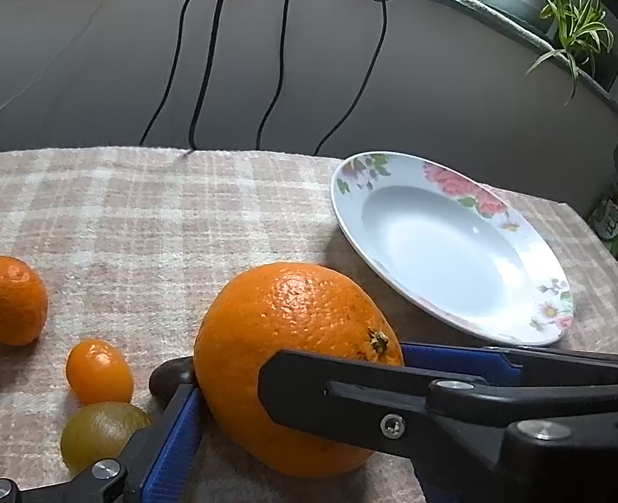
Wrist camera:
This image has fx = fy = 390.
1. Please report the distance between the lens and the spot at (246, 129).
Looks like 42.7 cm.
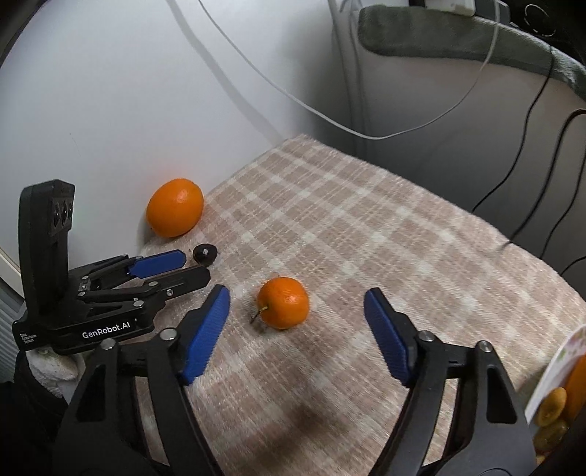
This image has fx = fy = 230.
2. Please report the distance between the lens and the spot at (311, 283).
Looks like 17.4 cm.
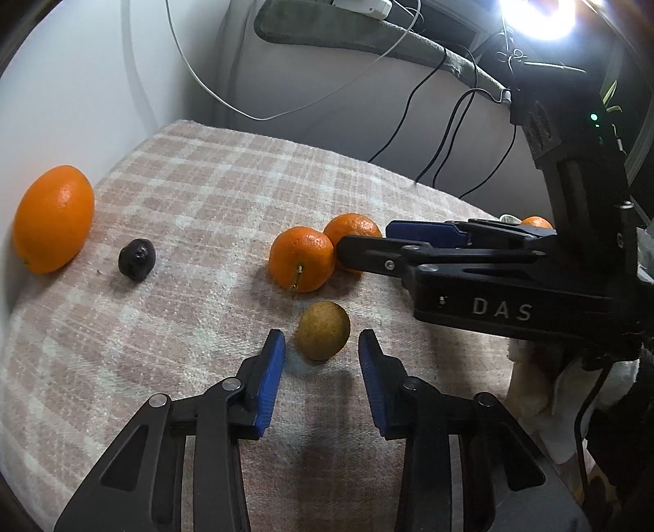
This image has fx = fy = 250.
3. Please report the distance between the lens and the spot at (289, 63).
Looks like 28.5 cm.
